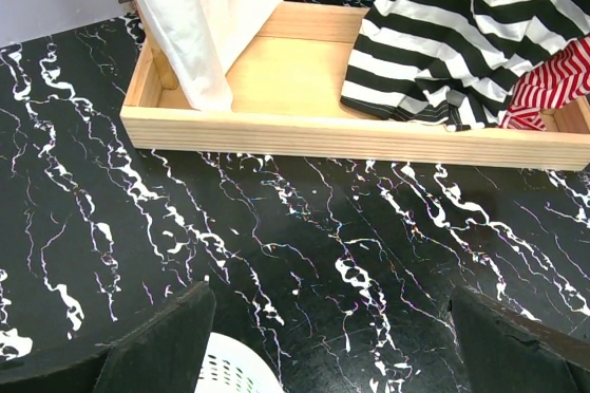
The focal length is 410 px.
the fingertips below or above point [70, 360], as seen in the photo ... above
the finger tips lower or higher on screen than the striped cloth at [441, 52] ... lower
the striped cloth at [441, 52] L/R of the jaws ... right
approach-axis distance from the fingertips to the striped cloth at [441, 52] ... 0.409 m
